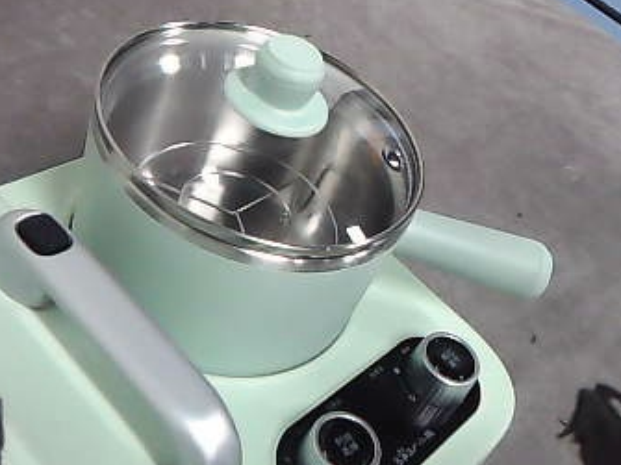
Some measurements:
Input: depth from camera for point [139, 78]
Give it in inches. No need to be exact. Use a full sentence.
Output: The camera's distance to point [139, 78] comes out to 15 inches.
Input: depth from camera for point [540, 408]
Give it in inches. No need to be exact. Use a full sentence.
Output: The camera's distance to point [540, 408] comes out to 21 inches.
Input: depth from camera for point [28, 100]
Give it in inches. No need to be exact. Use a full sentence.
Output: The camera's distance to point [28, 100] comes out to 22 inches.
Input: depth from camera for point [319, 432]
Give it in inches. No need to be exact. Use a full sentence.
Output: The camera's distance to point [319, 432] comes out to 14 inches.
